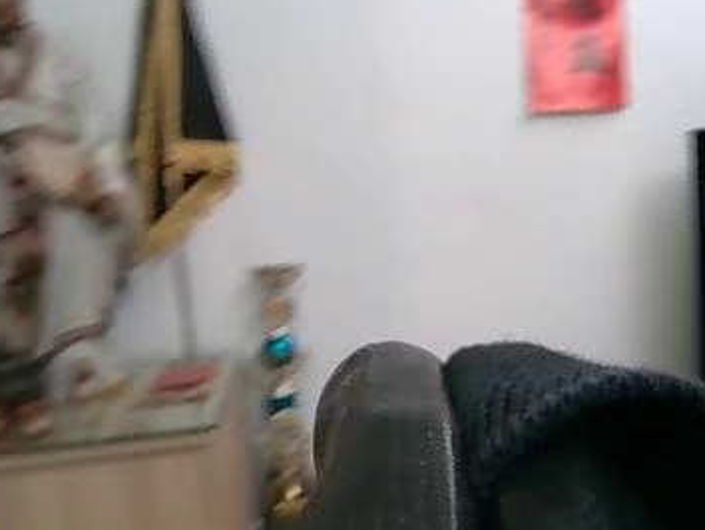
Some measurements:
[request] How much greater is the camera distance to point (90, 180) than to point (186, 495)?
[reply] 33.3 cm
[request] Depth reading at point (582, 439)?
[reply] 6.8 cm
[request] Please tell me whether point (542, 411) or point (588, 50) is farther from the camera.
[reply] point (588, 50)
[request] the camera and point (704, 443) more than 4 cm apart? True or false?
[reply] true
